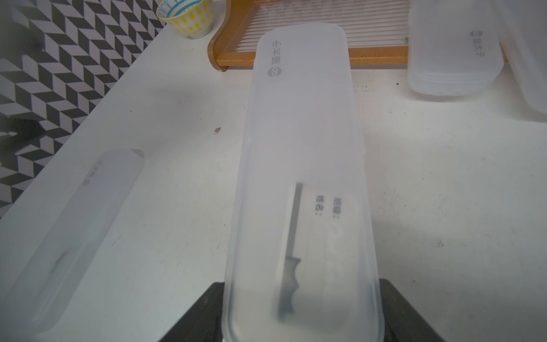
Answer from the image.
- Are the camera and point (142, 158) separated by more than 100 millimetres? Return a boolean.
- true
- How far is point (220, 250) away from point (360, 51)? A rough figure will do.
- 275 millimetres
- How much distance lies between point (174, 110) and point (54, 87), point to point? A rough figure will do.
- 288 millimetres
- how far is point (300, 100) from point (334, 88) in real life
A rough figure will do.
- 24 millimetres
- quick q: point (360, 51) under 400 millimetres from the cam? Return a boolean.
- true
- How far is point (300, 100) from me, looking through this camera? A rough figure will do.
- 127 millimetres
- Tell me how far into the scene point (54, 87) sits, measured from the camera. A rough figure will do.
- 382 millimetres
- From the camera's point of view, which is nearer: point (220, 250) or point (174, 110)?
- point (220, 250)
